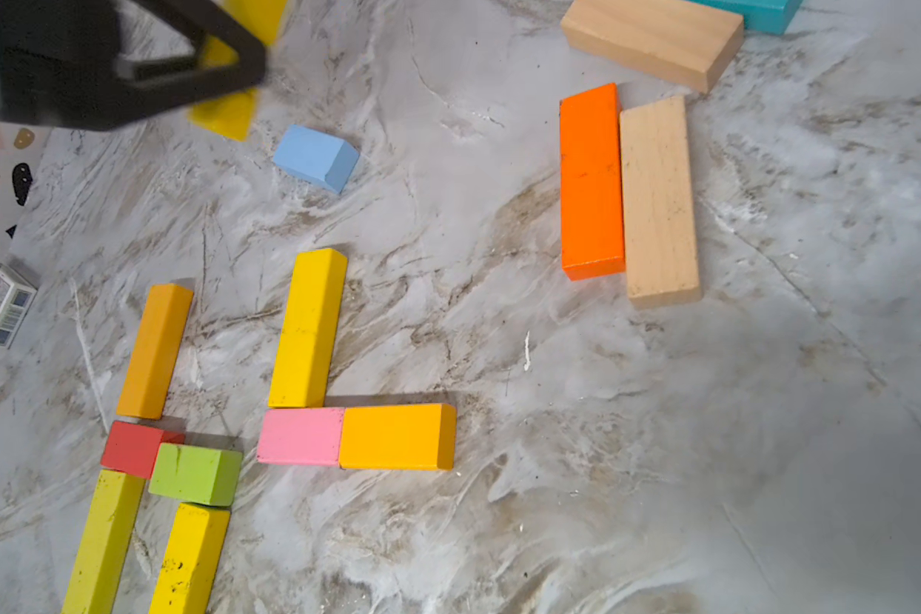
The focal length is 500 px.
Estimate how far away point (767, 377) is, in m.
0.196
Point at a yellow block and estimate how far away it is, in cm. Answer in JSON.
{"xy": [196, 535], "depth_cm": 28.5}
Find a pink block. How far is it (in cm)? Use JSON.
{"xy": [300, 439], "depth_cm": 26.8}
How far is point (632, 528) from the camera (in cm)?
20.3
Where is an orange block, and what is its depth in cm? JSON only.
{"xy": [591, 186], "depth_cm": 23.4}
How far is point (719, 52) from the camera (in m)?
0.224
